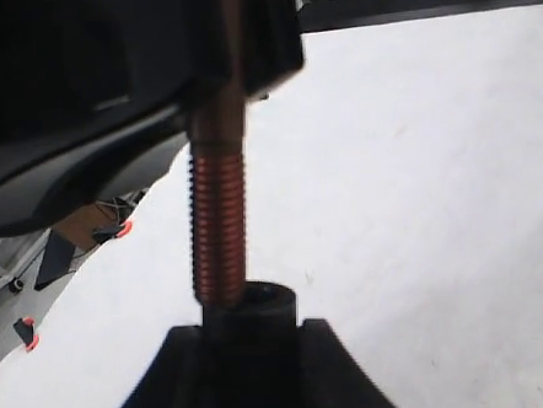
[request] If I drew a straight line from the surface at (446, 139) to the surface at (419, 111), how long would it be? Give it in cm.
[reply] 5.0 cm
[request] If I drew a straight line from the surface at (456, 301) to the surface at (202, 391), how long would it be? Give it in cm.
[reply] 28.4 cm
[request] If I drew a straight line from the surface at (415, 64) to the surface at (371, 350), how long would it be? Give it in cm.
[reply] 28.1 cm
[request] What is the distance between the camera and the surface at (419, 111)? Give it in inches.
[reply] 19.6 in
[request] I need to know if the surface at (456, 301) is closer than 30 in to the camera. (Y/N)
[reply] Y
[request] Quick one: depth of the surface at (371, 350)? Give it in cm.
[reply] 37.7 cm
